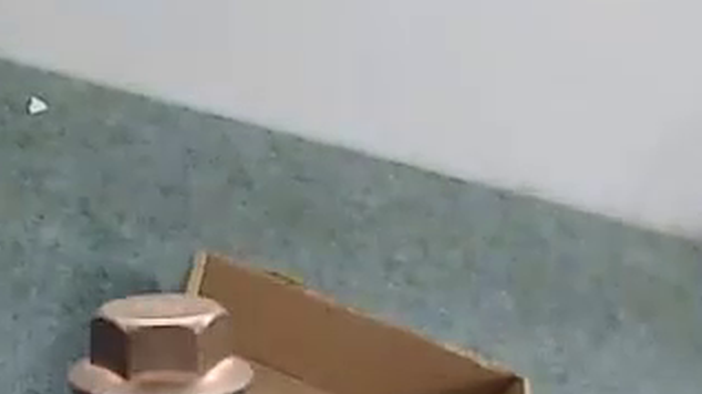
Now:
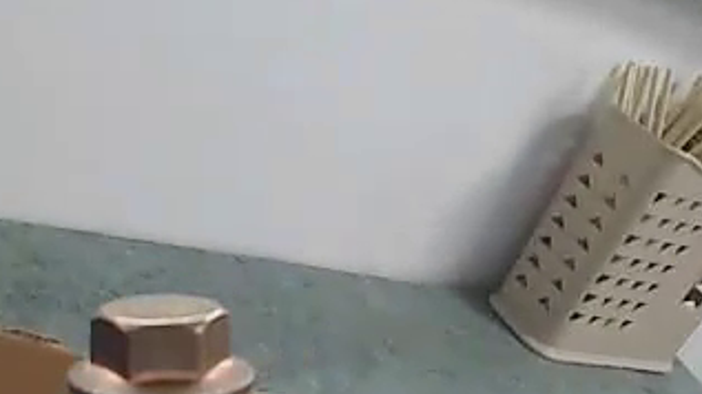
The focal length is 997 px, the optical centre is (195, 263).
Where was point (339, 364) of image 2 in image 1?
[582, 322]
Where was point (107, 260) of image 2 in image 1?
[368, 184]
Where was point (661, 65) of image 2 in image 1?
out of view
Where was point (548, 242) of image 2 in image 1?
out of view
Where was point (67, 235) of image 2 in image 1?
[334, 154]
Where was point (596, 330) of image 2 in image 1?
out of view
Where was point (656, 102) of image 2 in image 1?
out of view
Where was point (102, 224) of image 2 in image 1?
[369, 146]
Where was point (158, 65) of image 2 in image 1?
[453, 3]
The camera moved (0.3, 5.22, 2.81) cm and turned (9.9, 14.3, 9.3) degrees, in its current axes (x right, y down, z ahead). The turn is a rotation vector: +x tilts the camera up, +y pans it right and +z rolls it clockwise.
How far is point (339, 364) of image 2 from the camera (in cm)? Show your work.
In image 1: (582, 322)
Lens distortion: small
Corrected for the turn = (582, 322) rotated by (-9.9, -14.3, -9.3) degrees = (339, 447)
Parallax in y = 447 - 364 = 83 px
Pixels from centre = 447 - 263 = 184 px
Depth = (focal length × move down - pixels from centre × move ahead) / parallax = (997 × 5.22 - 184 × 2.81) / 83 = (5204.34 - 517.04) / 83 = 4687.3 / 83 = 56.5 cm
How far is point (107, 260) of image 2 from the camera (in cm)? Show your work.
In image 1: (368, 184)
Lens distortion: small
Corrected for the turn = (368, 184) rotated by (-9.9, -14.3, -9.3) degrees = (117, 350)
Parallax in y = 350 - 260 = 90 px
Pixels from centre = 350 - 263 = 87 px
Depth = (focal length × move down - pixels from centre × move ahead) / parallax = (997 × 5.22 - 87 × 2.81) / 90 = (5204.34 - 244.47) / 90 = 4959.87 / 90 = 55.1 cm
